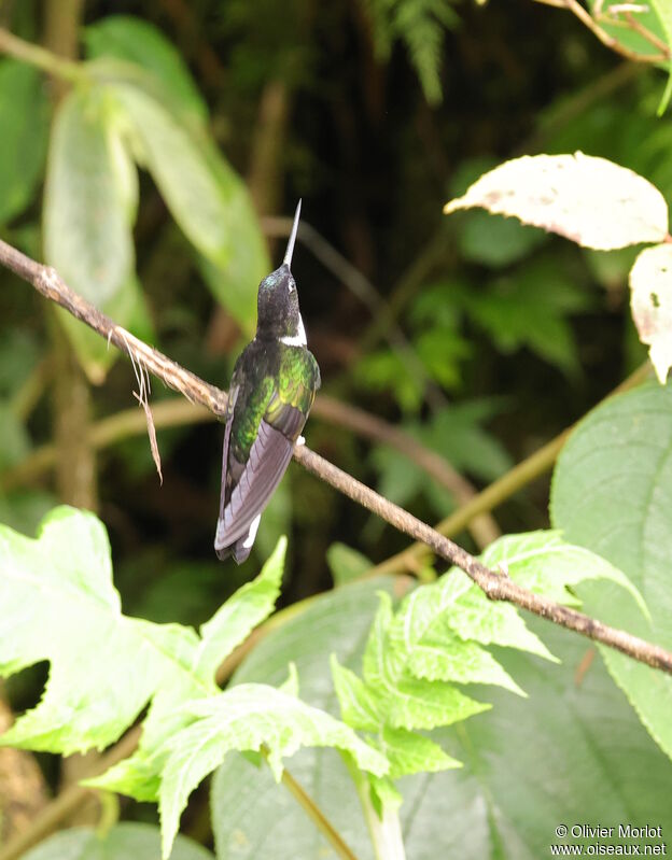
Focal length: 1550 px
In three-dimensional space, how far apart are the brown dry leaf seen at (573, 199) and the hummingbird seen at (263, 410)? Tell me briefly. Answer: Approximately 10.5 centimeters.
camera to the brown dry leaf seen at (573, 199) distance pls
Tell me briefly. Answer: 40.5 centimeters from the camera.
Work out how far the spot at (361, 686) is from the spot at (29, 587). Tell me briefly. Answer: 9.9 centimeters
